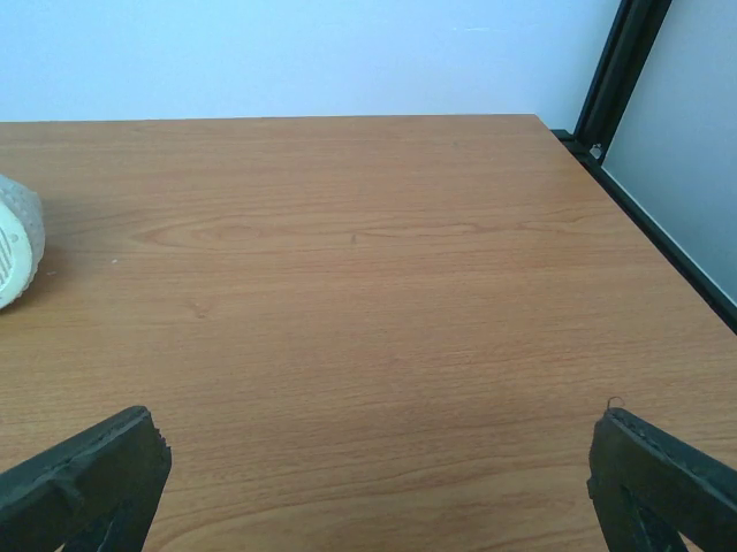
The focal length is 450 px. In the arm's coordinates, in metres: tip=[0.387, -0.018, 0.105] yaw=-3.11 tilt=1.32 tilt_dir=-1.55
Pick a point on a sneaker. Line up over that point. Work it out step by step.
Sneaker: pixel (13, 242)
Spot straight below the gripper: below the picture
Gap right in the picture ~ -0.175 m
Gap up in the picture ~ 0.123 m
Picture right, in the arm's axes = (cos(yaw), sin(yaw)) = (cos(-3.11), sin(-3.11)) = (-1.000, -0.032)
Picture up, in the arm's axes = (-sin(yaw), cos(yaw)) = (0.032, -1.000)
Move = gap right * picture right + gap up * picture up = -0.175 * (-1.000, -0.032) + 0.123 * (0.032, -1.000) = (0.179, -0.117) m
Target = tip + move = (0.387, -0.018) + (0.179, -0.117) = (0.566, -0.135) m
Distance to move = sqrt(0.179**2 + (-0.117)**2) = 0.214 m
Already lined up (within 0.02 m)? 0.214 >= 0.02, so no
